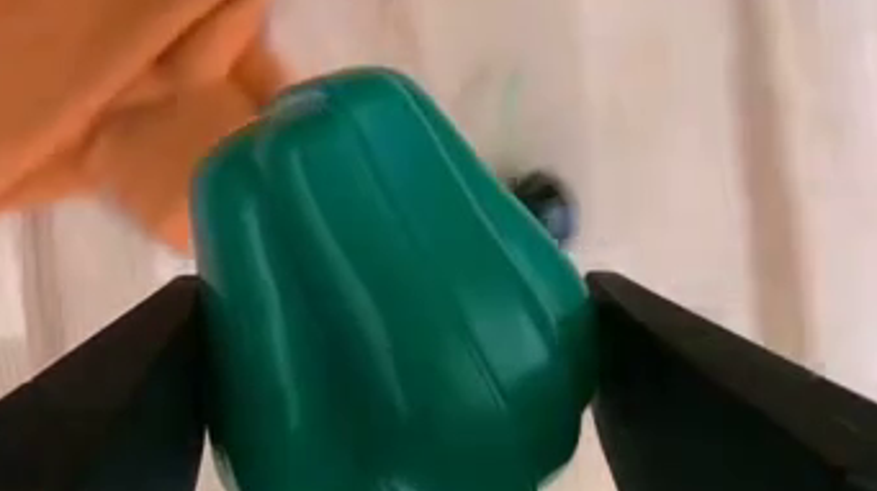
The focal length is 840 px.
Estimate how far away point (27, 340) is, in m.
0.26
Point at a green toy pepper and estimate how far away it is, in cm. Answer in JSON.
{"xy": [389, 309], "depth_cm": 8.4}
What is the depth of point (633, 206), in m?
0.25
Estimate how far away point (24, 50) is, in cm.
23.9
